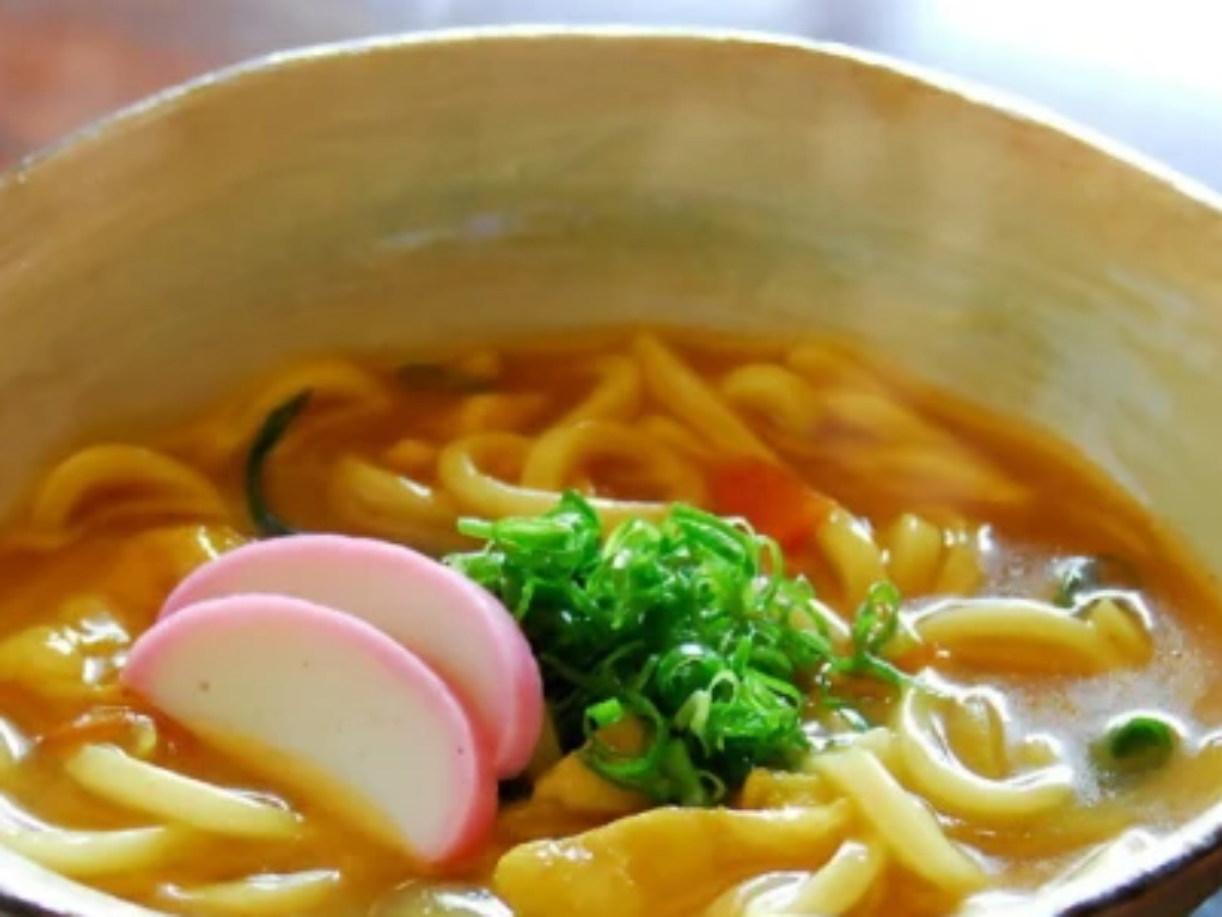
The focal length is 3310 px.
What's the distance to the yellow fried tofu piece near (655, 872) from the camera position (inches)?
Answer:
approximately 15.4 in
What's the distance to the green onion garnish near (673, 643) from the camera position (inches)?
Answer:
approximately 16.5 in
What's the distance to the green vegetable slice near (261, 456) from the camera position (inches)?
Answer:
approximately 18.9 in
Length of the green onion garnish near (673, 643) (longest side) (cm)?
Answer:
approximately 5.6 cm
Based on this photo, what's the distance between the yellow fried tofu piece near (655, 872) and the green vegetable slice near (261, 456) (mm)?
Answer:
approximately 121 mm
